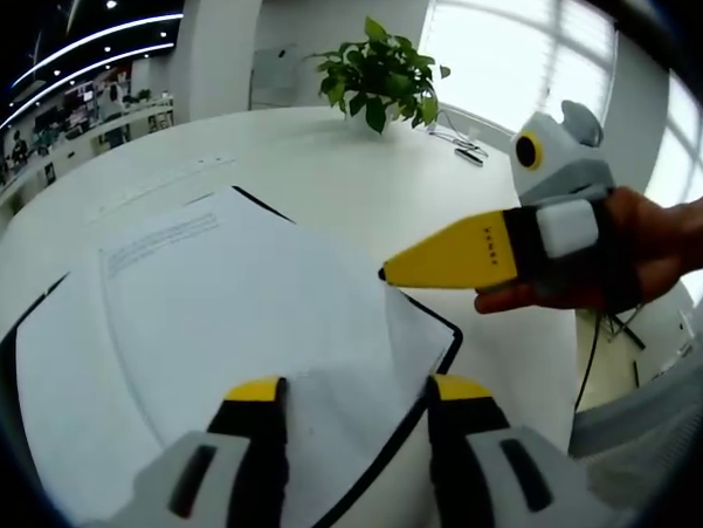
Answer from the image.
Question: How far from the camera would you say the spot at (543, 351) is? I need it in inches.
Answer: 6.7

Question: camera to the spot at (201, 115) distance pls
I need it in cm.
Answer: 187.2

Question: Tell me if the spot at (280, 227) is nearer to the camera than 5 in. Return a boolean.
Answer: False

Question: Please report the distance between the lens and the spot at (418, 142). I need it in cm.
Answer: 72.8

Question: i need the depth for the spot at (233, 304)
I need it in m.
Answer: 0.153

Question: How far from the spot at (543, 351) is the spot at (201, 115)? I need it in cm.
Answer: 293.2

